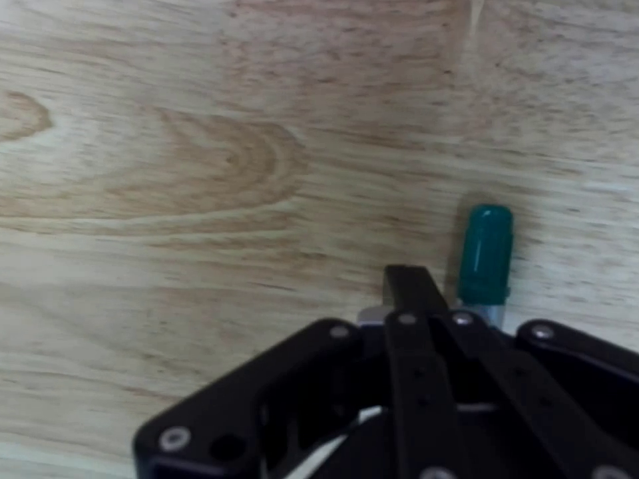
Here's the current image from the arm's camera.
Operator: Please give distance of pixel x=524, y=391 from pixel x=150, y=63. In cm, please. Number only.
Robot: 16.0
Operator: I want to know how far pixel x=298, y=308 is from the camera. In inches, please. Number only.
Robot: 7.3
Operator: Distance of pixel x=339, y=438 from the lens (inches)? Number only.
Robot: 4.6
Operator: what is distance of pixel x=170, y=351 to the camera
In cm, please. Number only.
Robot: 18.9
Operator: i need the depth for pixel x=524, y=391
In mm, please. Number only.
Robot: 92
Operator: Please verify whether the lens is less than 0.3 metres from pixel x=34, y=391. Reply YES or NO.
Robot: YES
